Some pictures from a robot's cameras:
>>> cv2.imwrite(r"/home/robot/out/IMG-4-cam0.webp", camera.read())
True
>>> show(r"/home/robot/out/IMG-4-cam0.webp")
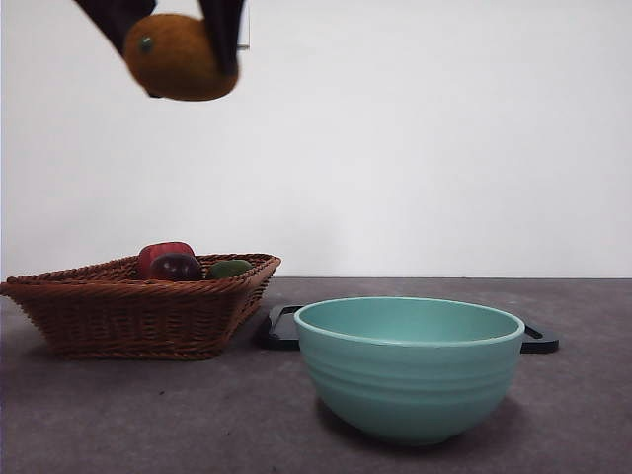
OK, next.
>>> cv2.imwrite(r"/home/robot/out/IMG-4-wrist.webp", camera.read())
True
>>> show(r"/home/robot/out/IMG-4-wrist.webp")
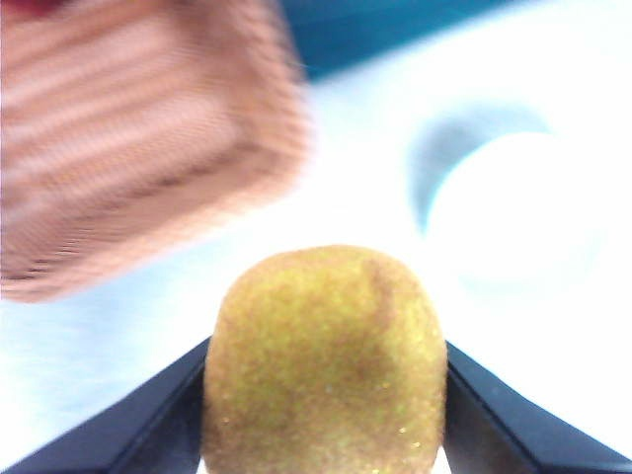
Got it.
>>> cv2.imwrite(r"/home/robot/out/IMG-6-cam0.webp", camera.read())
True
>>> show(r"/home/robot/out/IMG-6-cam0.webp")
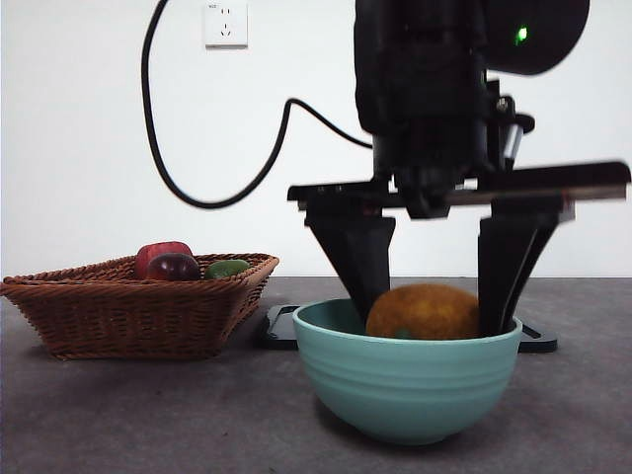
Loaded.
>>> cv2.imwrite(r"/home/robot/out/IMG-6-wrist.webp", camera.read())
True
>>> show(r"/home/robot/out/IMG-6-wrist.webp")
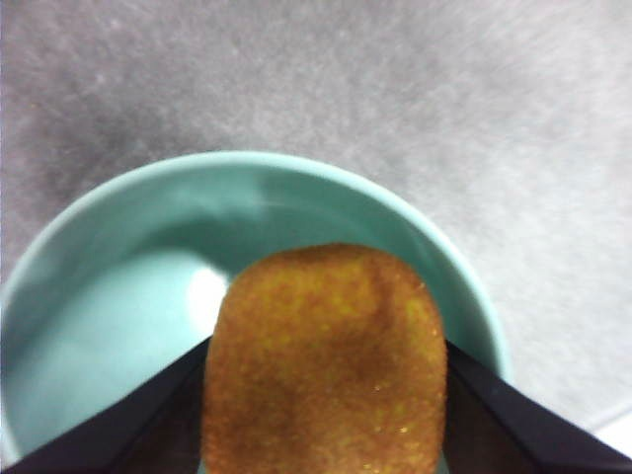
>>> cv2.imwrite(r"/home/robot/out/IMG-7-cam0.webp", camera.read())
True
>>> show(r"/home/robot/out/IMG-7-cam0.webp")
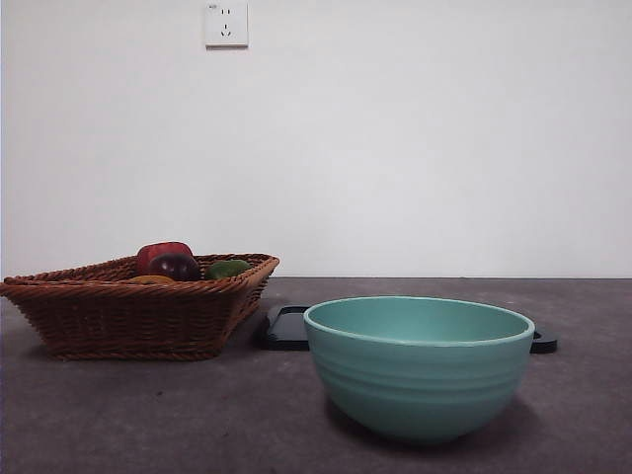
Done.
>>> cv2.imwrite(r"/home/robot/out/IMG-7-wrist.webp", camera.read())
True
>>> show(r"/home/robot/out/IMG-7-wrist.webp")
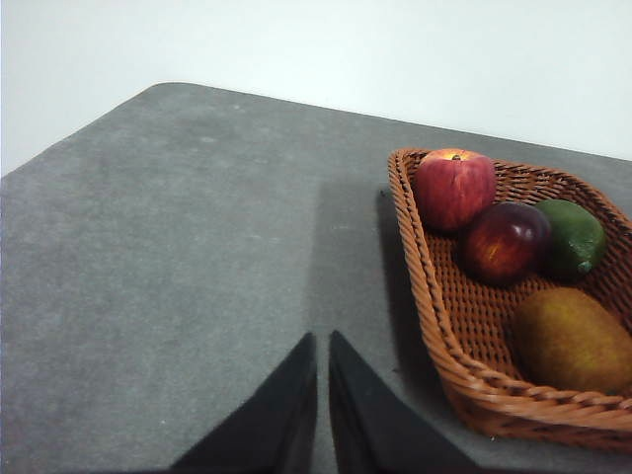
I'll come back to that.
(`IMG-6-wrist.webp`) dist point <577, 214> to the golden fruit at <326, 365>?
About 118 millimetres

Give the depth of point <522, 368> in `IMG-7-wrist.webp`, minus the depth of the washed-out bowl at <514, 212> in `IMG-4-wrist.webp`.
-49 millimetres

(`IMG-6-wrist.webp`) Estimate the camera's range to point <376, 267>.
About 90 millimetres

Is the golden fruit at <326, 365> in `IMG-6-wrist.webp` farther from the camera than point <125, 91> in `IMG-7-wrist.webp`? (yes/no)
No

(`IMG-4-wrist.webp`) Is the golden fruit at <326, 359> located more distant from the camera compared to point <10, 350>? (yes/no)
No

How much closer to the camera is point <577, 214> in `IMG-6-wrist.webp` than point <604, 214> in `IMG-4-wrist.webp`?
186 millimetres

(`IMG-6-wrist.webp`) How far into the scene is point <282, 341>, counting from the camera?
About 83 millimetres

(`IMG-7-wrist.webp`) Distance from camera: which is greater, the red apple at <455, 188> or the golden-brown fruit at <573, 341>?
The red apple

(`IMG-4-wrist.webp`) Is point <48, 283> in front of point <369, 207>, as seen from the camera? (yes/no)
Yes

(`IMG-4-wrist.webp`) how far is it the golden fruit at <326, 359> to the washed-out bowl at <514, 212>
About 289 millimetres

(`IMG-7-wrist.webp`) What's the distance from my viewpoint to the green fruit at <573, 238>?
About 344 millimetres

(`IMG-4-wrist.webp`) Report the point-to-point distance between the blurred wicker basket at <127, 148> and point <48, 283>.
About 95 millimetres

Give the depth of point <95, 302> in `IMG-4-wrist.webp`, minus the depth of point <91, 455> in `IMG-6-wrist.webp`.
238 millimetres

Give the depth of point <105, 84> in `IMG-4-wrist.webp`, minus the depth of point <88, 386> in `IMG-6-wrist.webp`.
150 millimetres

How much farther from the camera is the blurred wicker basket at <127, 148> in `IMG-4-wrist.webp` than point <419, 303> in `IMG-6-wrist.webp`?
197 millimetres

